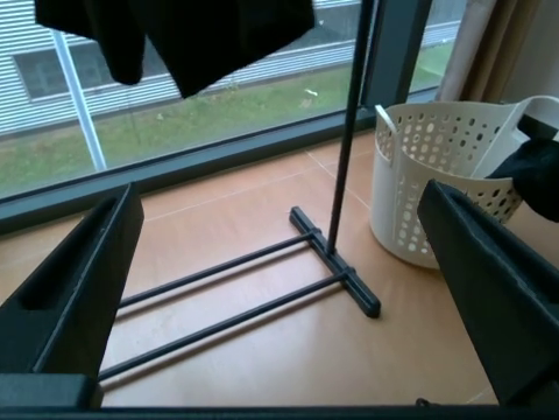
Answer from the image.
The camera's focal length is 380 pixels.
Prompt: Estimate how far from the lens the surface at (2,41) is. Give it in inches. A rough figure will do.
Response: 36 in.

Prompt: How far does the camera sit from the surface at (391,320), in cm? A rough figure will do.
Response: 90 cm.

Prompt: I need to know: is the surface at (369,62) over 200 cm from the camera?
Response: No.

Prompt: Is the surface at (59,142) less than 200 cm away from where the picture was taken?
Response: Yes.

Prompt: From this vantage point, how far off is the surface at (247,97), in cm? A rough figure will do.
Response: 131 cm.

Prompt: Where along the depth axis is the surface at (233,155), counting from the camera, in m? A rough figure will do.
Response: 1.30 m.

